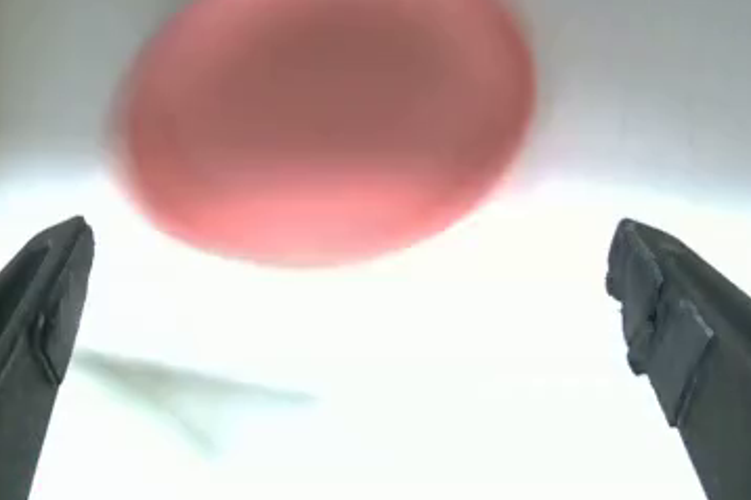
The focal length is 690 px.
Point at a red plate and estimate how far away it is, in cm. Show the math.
Position in the image: (326, 106)
Edge pixels: (125, 164), (528, 48)
Size in pixels = √((528 − 125)² + (164 − 48)²) = 419 px
Physical size ≈ 16.3 cm
Distance = focal length × physical size ÷ size in pixels = 690 × 16.3 ÷ 419 = 26.8 cm
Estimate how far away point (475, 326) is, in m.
0.218
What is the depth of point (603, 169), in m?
0.228
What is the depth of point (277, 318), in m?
0.238
